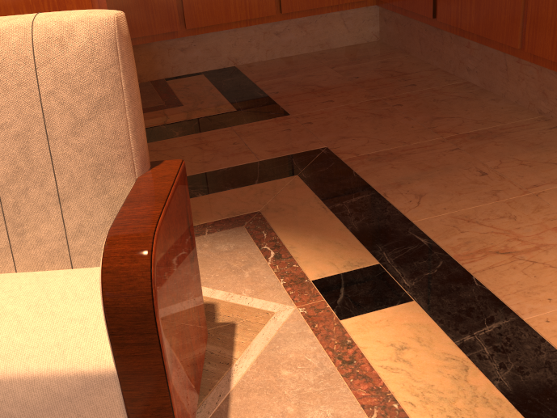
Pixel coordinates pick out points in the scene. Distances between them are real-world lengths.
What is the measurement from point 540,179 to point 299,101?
1.50 m

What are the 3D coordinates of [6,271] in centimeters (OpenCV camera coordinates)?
(-69, 16, 178)

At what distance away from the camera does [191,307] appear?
5.83 ft

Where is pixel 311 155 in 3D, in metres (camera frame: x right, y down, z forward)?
(0.15, -0.24, 3.25)

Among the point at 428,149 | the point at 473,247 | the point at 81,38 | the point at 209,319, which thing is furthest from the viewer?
the point at 428,149

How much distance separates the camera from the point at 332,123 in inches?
141

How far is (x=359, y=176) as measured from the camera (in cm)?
301

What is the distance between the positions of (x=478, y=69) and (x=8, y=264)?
2876mm

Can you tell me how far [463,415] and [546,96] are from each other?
82.8 inches

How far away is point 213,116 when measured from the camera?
3.85 metres

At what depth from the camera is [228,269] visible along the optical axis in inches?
95.5

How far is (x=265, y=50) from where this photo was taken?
15.5 feet

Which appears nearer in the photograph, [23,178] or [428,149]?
[23,178]

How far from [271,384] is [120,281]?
0.67 metres

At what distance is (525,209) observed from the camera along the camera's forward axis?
2634 mm

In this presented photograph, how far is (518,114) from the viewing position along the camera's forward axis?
3.49 meters

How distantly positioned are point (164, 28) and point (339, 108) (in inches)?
52.6

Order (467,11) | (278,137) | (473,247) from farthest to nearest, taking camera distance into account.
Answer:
(467,11)
(278,137)
(473,247)

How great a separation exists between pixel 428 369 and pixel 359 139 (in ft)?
5.43

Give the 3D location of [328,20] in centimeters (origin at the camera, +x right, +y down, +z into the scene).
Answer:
(33, -125, 478)

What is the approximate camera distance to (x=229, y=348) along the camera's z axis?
2041 mm

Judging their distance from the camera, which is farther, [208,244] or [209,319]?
[208,244]

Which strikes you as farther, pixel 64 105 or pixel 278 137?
pixel 278 137
